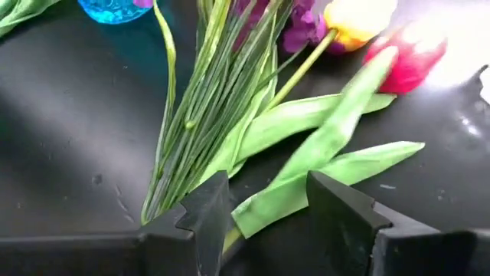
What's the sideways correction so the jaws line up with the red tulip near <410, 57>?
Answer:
2.6 inches right.
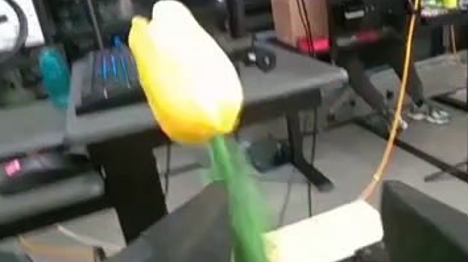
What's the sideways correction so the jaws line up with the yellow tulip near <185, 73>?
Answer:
1.4 inches left.
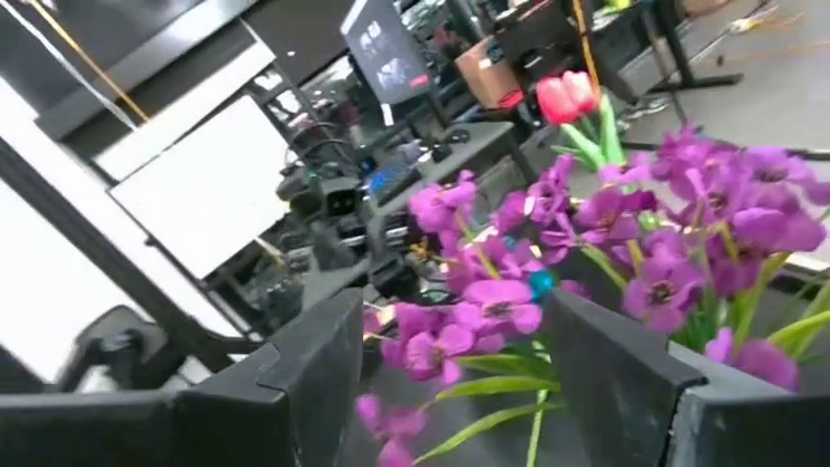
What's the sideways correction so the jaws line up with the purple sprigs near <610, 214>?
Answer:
3.1 inches right.
